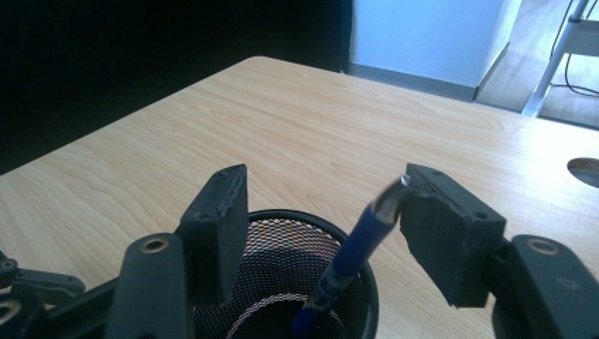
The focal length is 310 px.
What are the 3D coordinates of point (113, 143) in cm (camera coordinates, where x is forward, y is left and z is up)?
(41.0, 24.9, 3.5)

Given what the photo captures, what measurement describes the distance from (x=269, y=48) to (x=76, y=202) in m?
1.358

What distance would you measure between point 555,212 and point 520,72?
6.423 feet

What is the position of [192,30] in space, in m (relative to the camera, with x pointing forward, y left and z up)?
(1.215, 0.422, 0.552)

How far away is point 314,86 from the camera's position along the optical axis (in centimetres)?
49.4

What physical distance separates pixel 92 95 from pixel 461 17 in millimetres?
1597

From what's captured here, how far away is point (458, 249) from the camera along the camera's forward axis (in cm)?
7.1

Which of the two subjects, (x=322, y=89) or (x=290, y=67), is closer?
(x=322, y=89)

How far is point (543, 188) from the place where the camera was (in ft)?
0.944

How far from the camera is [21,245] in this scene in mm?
284

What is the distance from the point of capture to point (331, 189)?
0.309 meters

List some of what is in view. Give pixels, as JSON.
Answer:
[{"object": "blue pen", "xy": [349, 263]}]

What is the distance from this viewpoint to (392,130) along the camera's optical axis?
38.1cm

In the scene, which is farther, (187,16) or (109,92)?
(187,16)

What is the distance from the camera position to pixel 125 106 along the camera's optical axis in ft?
3.703

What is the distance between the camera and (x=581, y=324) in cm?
4.5

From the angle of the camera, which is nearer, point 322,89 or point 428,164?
point 428,164

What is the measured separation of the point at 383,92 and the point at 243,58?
1129 millimetres
